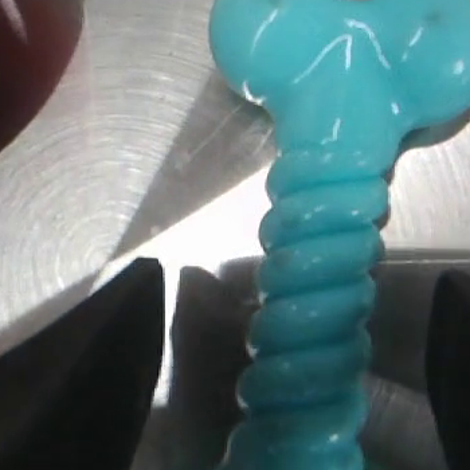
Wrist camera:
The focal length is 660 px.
<question>Left of the end effector or right of it, where's the plate at pixel (90, 143)?
A: right
B: left</question>
<answer>B</answer>
<question>how far forward must the claw go to be level with the plate at pixel (90, 143)
A: 22 mm
B: 42 mm
C: 11 mm
D: 82 mm</question>
<answer>B</answer>
